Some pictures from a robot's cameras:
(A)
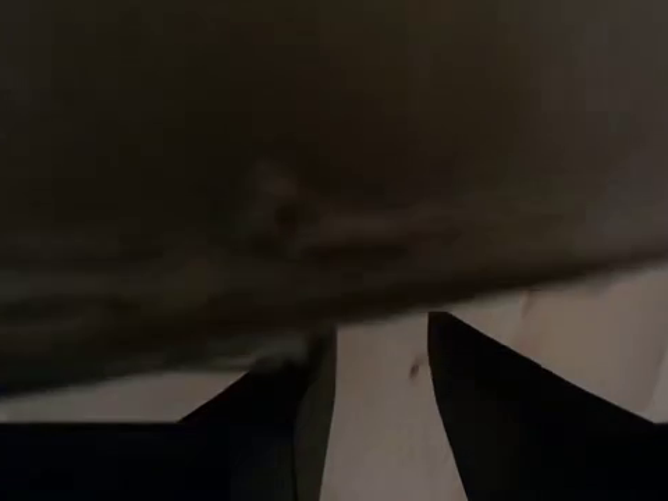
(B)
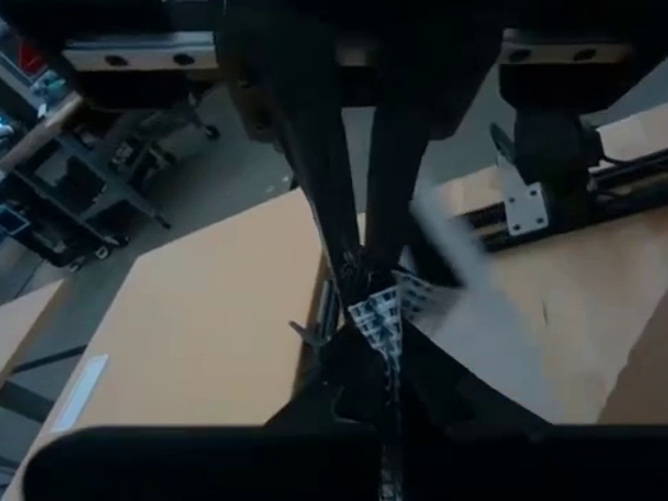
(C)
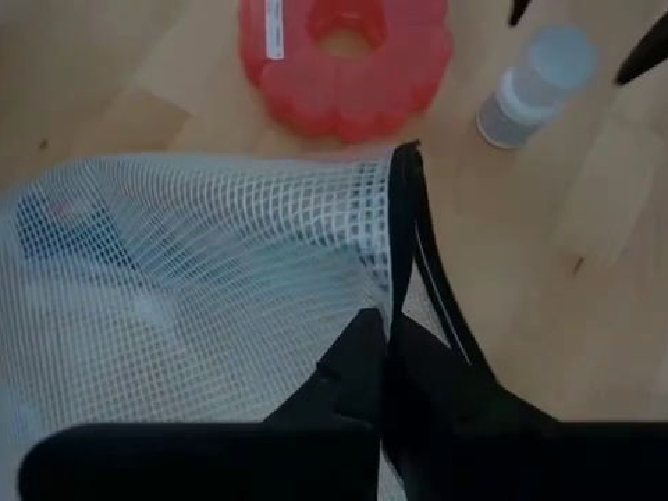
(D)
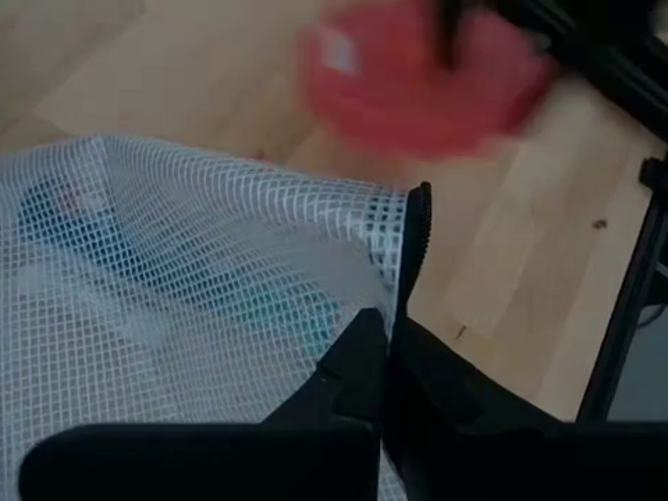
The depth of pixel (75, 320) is twenty-two centimetres.
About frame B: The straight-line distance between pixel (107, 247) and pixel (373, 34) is four hundred nineteen centimetres.
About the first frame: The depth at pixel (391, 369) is twenty centimetres.
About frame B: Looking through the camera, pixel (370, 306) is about ten centimetres away.
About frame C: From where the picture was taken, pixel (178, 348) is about twenty-one centimetres away.
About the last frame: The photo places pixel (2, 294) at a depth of twenty-one centimetres.
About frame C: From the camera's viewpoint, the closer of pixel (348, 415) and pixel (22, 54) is pixel (348, 415).
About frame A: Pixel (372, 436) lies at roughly nineteen centimetres from the camera.
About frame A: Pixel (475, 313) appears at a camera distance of twenty-one centimetres.
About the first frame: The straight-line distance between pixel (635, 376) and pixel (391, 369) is fourteen centimetres.
